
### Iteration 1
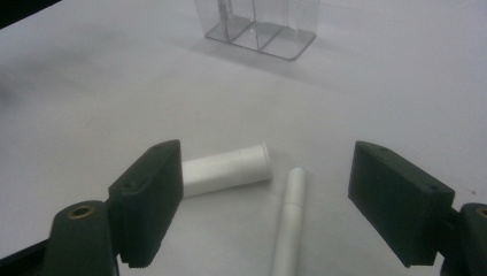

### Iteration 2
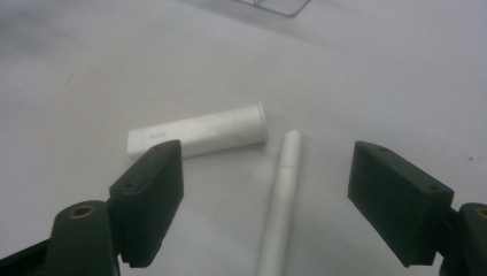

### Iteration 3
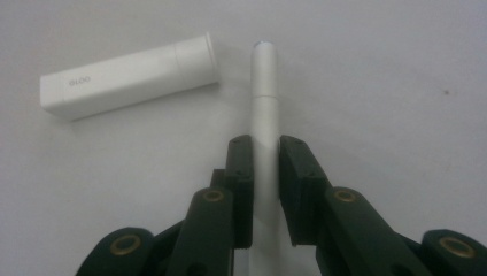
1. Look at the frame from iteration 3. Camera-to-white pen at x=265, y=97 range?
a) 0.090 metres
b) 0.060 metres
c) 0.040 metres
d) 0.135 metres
a
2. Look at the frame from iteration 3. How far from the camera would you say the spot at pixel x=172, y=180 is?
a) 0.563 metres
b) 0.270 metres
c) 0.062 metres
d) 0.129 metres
d
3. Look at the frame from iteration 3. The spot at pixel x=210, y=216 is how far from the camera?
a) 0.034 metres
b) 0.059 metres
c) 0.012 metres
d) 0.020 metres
b
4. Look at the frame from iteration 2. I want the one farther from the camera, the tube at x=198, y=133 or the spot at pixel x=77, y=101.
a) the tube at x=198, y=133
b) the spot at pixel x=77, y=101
b
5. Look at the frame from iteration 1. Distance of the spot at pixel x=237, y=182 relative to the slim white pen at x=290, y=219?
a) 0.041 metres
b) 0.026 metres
a
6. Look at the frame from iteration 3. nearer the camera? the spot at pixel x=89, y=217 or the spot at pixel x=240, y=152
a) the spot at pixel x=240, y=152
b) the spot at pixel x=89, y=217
a
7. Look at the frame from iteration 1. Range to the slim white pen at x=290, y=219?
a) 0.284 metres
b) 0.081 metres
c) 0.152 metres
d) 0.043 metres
c
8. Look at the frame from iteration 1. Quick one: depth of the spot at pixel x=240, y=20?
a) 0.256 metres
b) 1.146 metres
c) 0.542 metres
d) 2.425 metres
a
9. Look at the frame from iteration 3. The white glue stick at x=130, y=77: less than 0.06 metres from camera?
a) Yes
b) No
b
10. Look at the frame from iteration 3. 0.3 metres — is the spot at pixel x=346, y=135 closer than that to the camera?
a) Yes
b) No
a
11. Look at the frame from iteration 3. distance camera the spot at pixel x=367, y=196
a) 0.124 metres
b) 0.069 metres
a
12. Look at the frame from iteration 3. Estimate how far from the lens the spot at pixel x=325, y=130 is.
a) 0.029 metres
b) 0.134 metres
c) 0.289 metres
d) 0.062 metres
b
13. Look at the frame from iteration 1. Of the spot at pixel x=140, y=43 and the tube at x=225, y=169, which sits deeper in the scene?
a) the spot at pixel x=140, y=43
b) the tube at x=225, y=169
a
